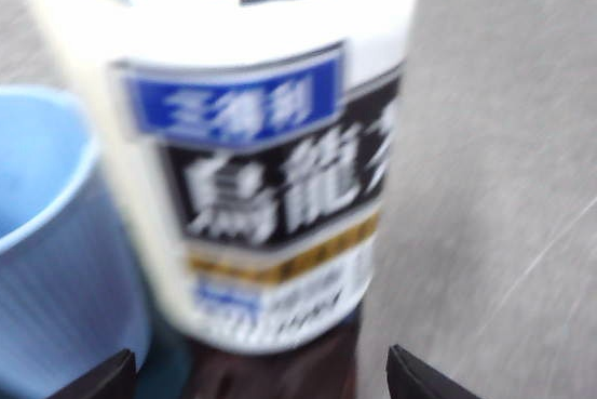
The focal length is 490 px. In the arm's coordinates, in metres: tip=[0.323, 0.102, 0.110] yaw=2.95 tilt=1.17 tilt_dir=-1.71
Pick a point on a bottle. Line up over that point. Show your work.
Bottle: pixel (273, 184)
Spot straight below the gripper: (266, 376)
Gap right in the image ≈ 0.010 m
Gap up in the image ≈ -0.007 m, ignoring height (the point only appears above the landing spot because of the viewpoint)
Image right, in the arm's axes = (cos(yaw), sin(yaw)) = (cos(2.95), sin(2.95)) = (-0.982, 0.190)
Image up, in the arm's axes = (-sin(yaw), cos(yaw)) = (-0.190, -0.982)
Move = gap right × image right + gap up × image up = 0.010 × (-0.982, 0.190) + (-0.007) × (-0.190, -0.982) = (-0.008, 0.009) m
New position = tip + move = (0.323, 0.102) + (-0.008, 0.009) = (0.315, 0.111) m
Length of the move = √((-0.008)² + 0.009²) = 0.012 m
Lined up already (within 0.02 m)? 0.012 < 0.02, so yes
